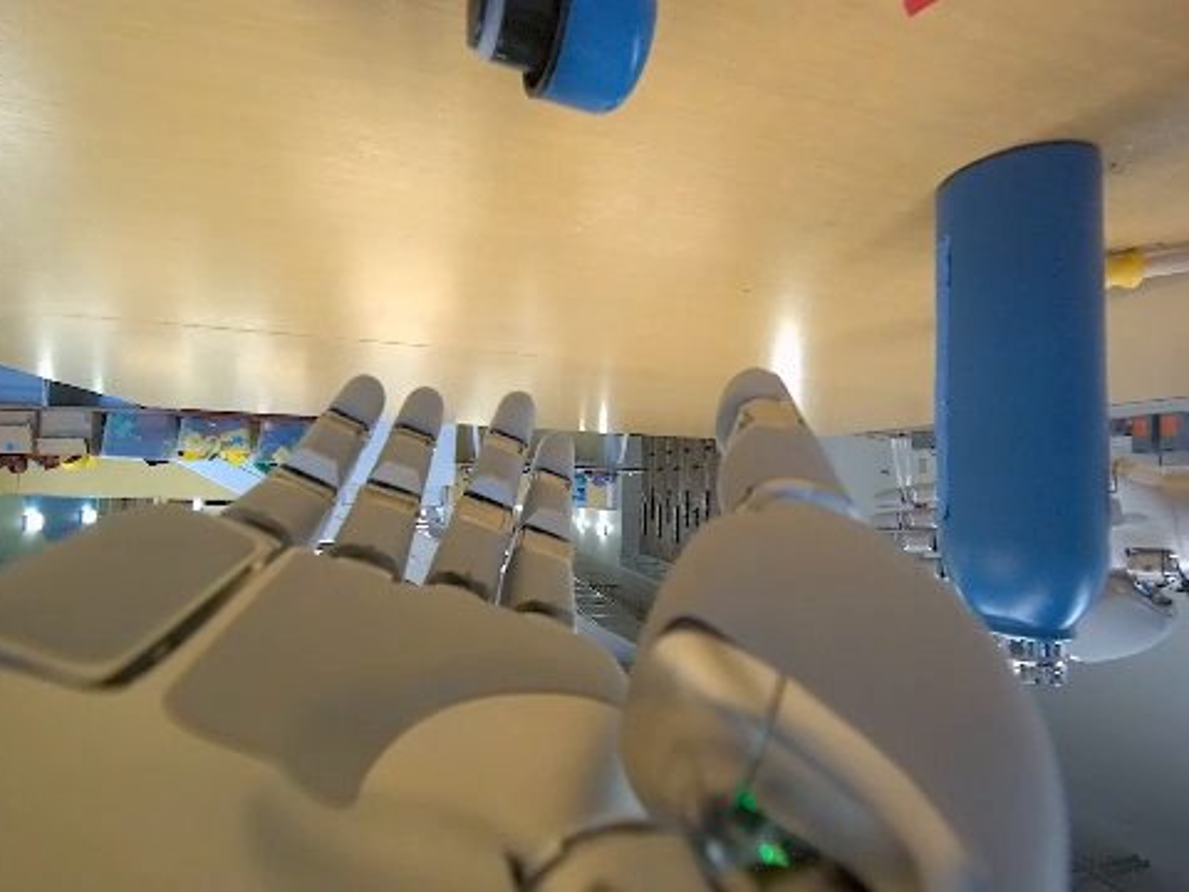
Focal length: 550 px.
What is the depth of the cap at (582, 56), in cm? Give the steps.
Real size ≈ 4.9 cm
Endpoints: (479, 56), (647, 56)
Size in the image = 647 - 479 = 168 px
Distance = focal length * real size / size in the image = 550 * 4.9 / 168 = 16.0 cm
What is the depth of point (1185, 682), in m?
2.697
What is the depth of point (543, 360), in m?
0.680
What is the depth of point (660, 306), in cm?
46.9
